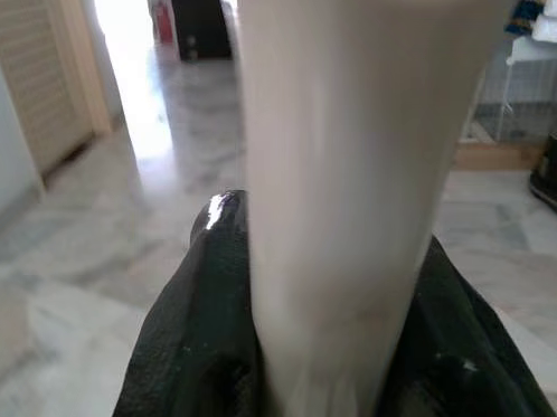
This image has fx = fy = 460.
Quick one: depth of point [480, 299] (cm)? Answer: about 6.4 centimeters
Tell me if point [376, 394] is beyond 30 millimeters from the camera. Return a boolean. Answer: true
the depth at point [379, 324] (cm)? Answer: about 5.8 centimeters
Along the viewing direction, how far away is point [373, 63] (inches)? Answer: about 2.1 inches
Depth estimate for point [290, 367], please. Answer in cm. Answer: about 6.2 centimeters
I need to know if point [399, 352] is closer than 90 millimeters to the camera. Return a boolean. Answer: true
